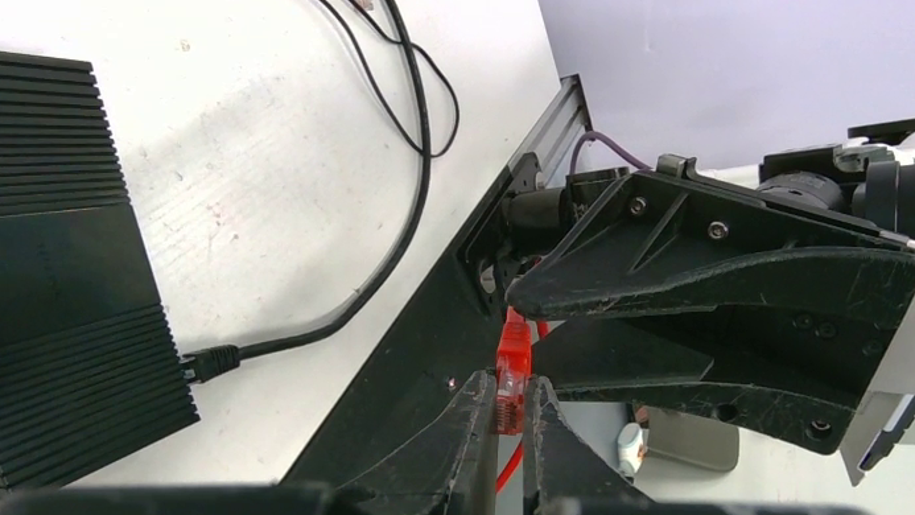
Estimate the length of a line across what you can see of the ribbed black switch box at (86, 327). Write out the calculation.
Actual span ≈ 14.3 cm
Edge pixels: (86, 64), (86, 473)
Apparent span = 473 - 64 = 409 px
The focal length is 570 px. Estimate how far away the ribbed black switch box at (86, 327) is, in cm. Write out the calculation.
Depth = focal length × actual span / apparent span = 570 × 14.3 / 409 = 19.9 cm
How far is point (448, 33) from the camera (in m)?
0.470
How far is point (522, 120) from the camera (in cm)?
59.8
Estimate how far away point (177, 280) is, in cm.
25.4
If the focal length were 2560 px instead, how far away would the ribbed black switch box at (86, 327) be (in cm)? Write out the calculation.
Depth = focal length × actual span / apparent span = 2560 × 14.3 / 409 = 89.5 cm
